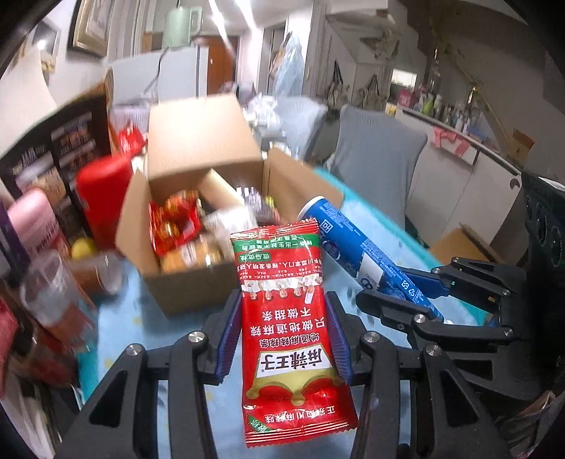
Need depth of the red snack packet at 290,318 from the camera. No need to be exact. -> 4 inches
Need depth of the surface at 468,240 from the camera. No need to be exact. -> 27 inches
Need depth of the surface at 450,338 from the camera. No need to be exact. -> 3 inches
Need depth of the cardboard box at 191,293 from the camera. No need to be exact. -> 9 inches
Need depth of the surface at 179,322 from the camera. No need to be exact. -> 9 inches
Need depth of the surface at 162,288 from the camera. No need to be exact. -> 8 inches
